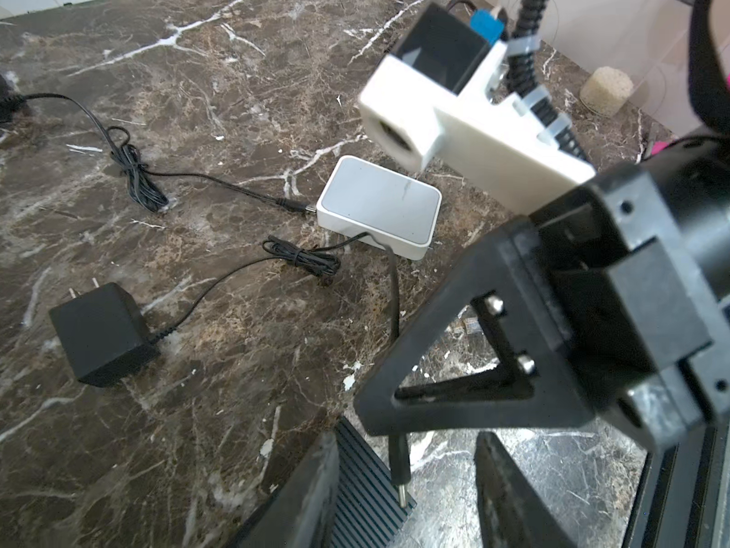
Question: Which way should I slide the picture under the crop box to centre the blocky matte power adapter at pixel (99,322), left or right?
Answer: right

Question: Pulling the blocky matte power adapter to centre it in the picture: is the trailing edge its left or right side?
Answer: left

